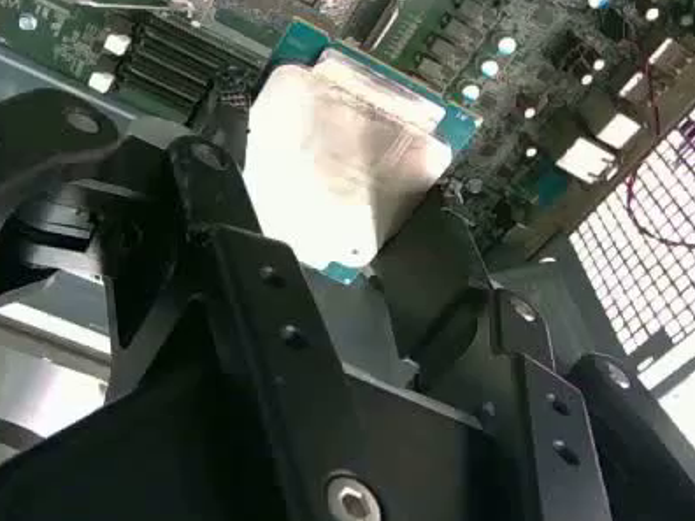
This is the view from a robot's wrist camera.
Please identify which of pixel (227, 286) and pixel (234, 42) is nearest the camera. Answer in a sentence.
Between pixel (227, 286) and pixel (234, 42), the one closer to the camera is pixel (227, 286).

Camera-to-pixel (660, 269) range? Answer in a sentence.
The camera sees pixel (660, 269) at a depth of 28.5 cm.

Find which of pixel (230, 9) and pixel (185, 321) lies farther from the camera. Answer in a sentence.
For pixel (230, 9) versus pixel (185, 321), the deeper object is pixel (230, 9).

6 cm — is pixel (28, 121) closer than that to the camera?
No.

